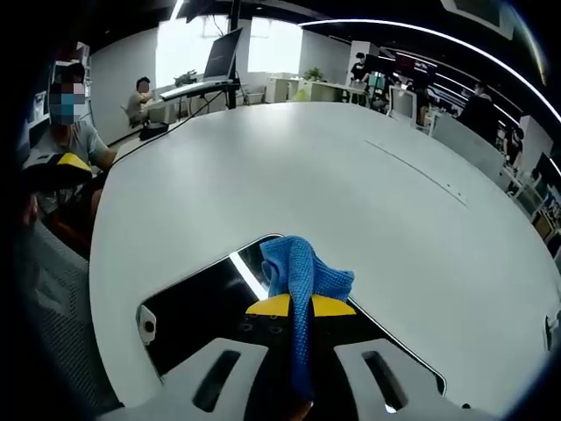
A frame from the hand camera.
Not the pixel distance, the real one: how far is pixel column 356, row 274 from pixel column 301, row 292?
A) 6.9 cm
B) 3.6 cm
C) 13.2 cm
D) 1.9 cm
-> A) 6.9 cm
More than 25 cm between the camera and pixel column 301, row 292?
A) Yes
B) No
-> B) No
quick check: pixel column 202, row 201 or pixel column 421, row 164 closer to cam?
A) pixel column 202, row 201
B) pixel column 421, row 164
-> A) pixel column 202, row 201
